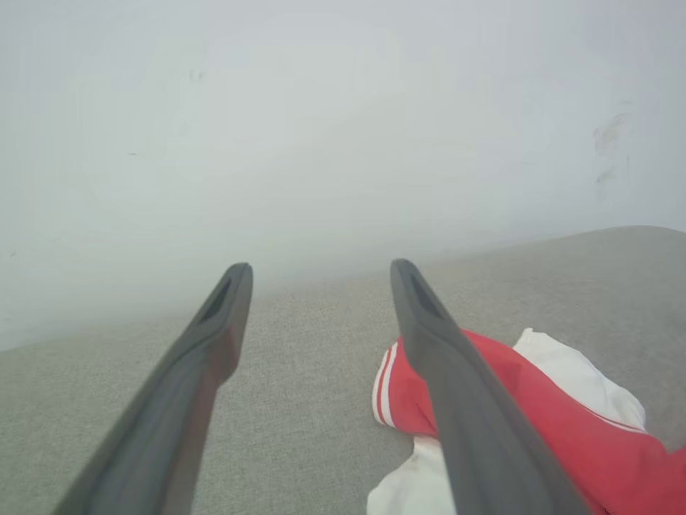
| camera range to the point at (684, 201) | 842 mm |
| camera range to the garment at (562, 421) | 214 mm |
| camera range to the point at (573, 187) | 716 mm |
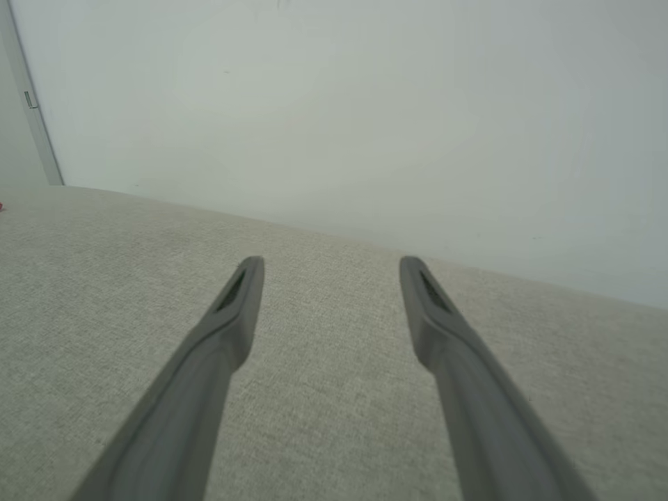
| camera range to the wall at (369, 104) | 470 mm |
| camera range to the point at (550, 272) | 469 mm |
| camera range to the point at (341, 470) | 139 mm |
